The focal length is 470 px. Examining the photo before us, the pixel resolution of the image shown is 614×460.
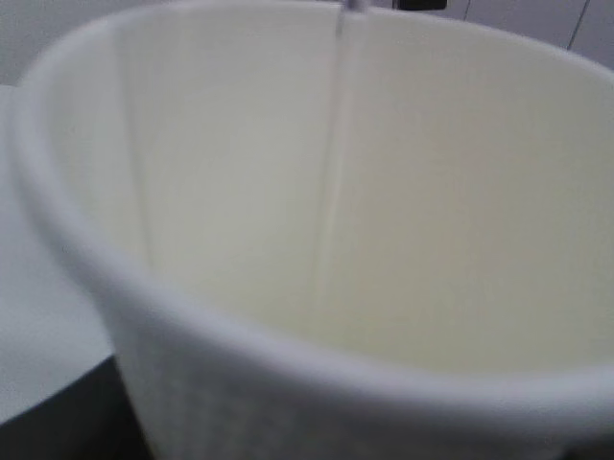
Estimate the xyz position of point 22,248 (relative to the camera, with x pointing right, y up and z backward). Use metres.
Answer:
(-0.168, -0.020, -0.282)

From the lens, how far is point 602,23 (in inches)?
60.52

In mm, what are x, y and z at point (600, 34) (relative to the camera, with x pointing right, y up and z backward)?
(960, 589, -1559)

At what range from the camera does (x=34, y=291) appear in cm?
25.6

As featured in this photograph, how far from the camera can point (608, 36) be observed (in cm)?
156.9

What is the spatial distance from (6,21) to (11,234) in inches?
18.51

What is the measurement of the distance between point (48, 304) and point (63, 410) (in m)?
0.203

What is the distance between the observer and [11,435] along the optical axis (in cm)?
6.6

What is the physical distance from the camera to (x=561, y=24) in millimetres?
1520

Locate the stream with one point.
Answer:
[331, 183]

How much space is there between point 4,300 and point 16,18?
527 millimetres

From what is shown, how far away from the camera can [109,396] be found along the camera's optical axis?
8.2 centimetres

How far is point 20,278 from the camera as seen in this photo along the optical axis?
262 mm

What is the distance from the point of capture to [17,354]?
0.223 meters
